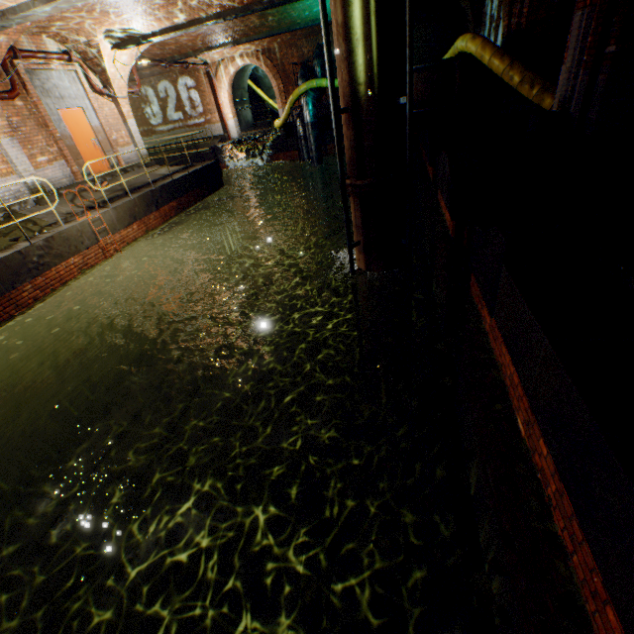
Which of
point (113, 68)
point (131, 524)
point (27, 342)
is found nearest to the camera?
point (131, 524)

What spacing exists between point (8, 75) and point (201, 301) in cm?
867

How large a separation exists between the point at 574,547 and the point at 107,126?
16626 mm

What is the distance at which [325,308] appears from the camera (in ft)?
42.9

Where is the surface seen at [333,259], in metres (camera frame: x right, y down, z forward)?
(0.87, -3.08, 16.83)

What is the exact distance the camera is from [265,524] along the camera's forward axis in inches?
262

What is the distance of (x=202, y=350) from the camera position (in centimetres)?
1153

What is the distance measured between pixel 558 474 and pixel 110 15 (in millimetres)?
14753

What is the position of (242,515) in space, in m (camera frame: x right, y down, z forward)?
(-1.62, 4.31, 6.87)

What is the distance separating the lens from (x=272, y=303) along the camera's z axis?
14.0 meters

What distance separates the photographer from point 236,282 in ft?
49.6

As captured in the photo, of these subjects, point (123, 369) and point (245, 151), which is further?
point (245, 151)

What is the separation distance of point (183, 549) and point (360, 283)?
6639 mm

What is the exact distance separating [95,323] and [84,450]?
3.47 meters

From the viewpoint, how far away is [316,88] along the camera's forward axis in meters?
16.4

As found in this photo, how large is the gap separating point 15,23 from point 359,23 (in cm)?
871

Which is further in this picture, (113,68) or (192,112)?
(192,112)

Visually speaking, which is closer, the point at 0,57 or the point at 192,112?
the point at 0,57

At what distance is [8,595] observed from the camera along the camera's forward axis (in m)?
6.02

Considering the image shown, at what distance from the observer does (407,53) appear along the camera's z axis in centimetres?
416

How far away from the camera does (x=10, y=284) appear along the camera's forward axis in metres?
7.22

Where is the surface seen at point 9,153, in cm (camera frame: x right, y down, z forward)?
(-878, -468, 905)

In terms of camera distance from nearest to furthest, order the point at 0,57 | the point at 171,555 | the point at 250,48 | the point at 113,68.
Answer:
the point at 171,555 < the point at 0,57 < the point at 113,68 < the point at 250,48
